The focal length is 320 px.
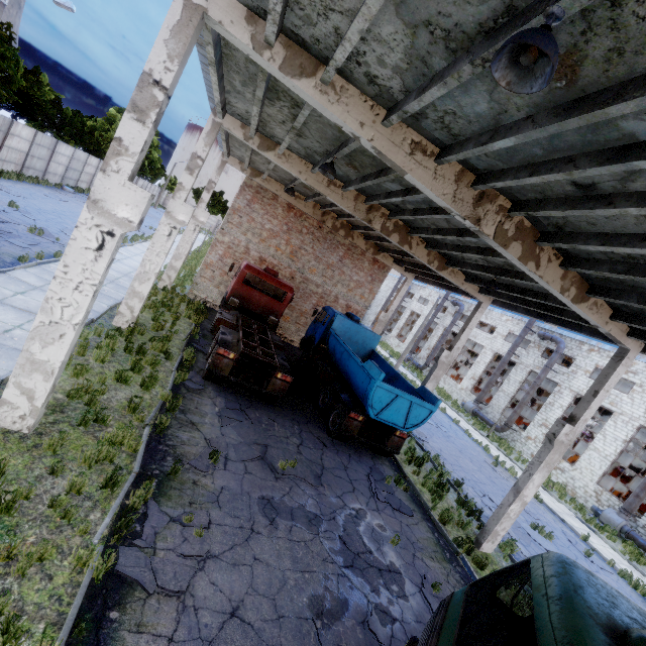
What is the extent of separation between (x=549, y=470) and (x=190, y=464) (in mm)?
10420

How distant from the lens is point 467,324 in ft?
49.4

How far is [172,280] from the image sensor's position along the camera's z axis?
1777 centimetres

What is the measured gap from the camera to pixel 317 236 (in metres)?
19.8

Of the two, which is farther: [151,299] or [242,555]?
[151,299]

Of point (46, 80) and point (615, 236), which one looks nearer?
point (615, 236)

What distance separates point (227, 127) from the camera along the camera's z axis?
409 inches

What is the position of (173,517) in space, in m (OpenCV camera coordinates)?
(-2.72, 3.52, 5.86)

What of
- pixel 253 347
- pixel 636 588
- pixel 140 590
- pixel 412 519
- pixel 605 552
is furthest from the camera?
pixel 605 552

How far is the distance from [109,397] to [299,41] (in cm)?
835

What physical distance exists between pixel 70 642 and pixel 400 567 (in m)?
6.57

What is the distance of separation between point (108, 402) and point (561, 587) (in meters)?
8.73

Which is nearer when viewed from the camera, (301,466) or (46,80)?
(301,466)

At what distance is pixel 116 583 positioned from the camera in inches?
177

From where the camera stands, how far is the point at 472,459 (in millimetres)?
19062

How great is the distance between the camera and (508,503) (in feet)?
33.1

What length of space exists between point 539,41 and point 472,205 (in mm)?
4480

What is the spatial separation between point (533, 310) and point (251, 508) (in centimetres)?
1252

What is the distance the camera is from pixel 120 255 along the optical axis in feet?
63.7

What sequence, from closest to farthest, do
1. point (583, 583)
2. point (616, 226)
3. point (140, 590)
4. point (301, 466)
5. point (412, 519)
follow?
point (583, 583) < point (140, 590) < point (616, 226) < point (301, 466) < point (412, 519)

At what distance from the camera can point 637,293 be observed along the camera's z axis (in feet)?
23.8

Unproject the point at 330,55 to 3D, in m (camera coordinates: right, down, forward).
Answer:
(0.12, -4.23, 5.09)

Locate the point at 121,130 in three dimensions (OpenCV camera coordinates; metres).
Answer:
(-3.08, -2.94, 4.93)
